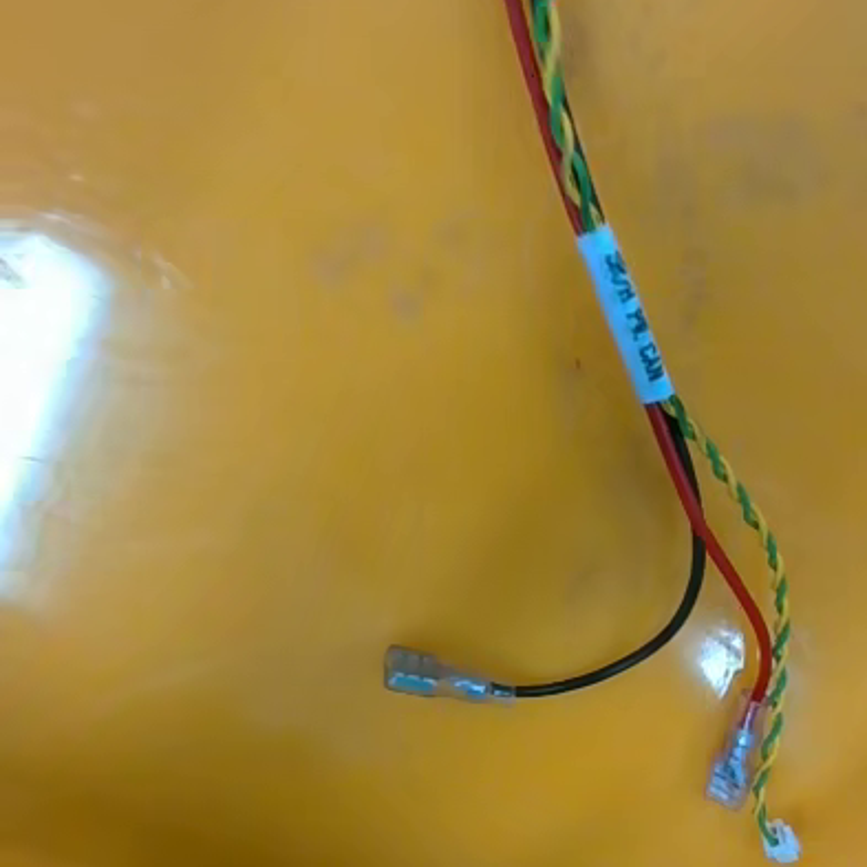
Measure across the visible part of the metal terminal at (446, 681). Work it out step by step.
Real size ~ 2.3 cm
Edge pixels: (385, 666), (513, 698)
Size in pixels = sqrt((513 - 385)**2 + (698 - 666)**2) = 132 px
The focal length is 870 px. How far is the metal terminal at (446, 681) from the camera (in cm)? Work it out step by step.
Distance = focal length * real size / size in pixels = 870 * 2.3 / 132 = 15.2 cm
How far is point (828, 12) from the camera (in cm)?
10.7
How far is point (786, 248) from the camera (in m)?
0.120
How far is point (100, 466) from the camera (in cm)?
12.7
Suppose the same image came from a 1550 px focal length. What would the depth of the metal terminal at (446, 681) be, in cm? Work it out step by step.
Distance = focal length * real size / size in pixels = 1550 * 2.3 / 132 = 27.0 cm
